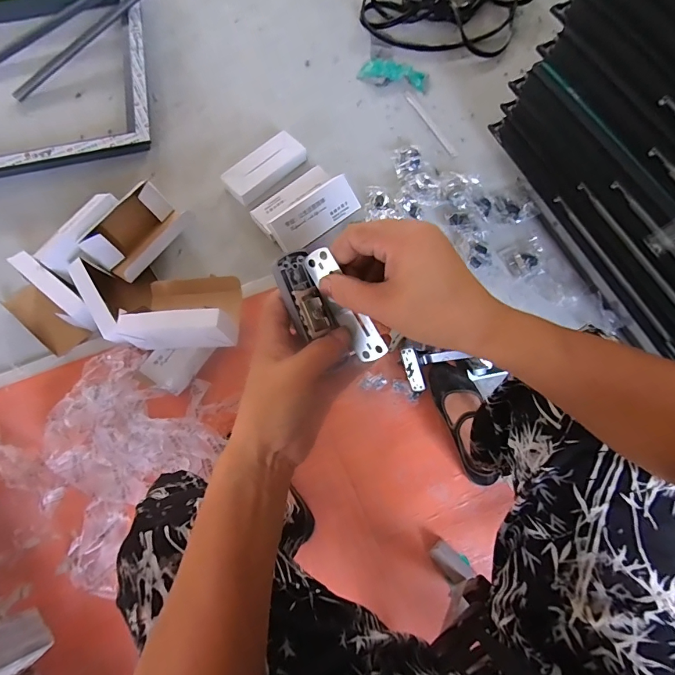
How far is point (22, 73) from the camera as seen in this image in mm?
1224

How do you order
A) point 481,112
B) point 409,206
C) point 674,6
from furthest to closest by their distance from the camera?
point 481,112, point 409,206, point 674,6

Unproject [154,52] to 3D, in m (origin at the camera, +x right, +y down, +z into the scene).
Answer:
(-0.593, -0.925, 1.278)

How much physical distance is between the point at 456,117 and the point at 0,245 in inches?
50.56

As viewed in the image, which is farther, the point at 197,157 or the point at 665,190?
the point at 197,157

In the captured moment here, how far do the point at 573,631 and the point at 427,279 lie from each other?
0.358 m

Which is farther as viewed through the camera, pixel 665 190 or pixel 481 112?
pixel 481 112

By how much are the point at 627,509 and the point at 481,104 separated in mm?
1188

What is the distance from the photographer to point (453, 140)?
112.1cm

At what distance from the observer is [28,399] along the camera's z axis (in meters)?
0.872

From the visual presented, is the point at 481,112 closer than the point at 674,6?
No

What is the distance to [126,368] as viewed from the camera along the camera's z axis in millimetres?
798

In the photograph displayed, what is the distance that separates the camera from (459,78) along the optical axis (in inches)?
47.63

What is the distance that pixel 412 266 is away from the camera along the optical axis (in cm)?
25.1

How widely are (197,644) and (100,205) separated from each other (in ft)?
3.242

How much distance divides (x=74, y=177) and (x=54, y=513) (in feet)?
2.746

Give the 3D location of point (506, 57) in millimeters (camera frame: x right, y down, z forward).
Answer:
(539, -891, 1253)

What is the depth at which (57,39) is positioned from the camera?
1261 millimetres

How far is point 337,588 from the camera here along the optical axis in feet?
2.401

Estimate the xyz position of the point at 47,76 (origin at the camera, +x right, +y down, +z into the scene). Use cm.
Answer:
(-88.8, -79.9, 120.6)

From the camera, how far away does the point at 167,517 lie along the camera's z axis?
0.325 metres

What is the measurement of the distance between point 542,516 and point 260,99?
4.092 feet

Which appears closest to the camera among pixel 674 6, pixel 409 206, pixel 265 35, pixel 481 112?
pixel 674 6
